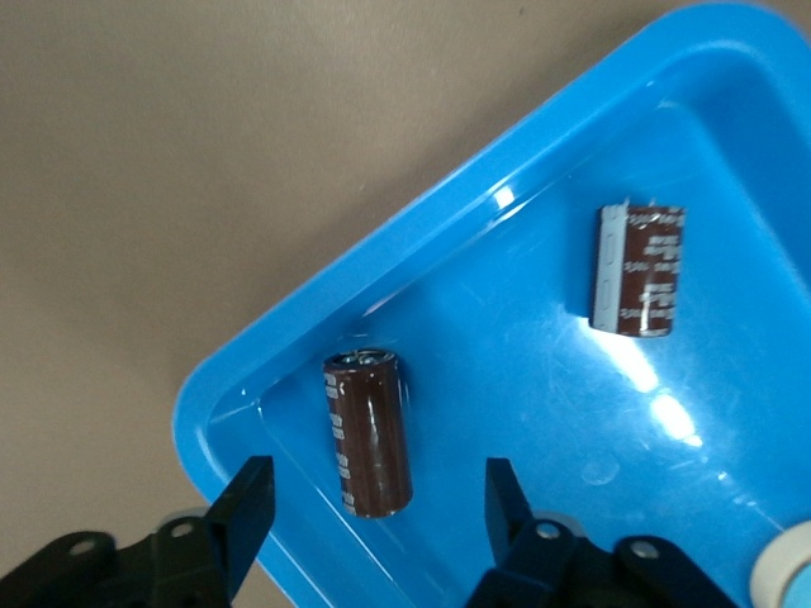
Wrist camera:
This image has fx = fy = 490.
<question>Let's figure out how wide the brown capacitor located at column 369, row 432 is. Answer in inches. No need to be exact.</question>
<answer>1</answer>
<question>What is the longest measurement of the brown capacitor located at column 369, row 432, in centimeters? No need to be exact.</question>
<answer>7</answer>
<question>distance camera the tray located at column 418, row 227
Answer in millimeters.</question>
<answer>167</answer>
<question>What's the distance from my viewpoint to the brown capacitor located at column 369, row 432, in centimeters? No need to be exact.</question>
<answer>18</answer>
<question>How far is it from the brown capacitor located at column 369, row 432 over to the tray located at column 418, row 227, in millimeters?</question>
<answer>78</answer>
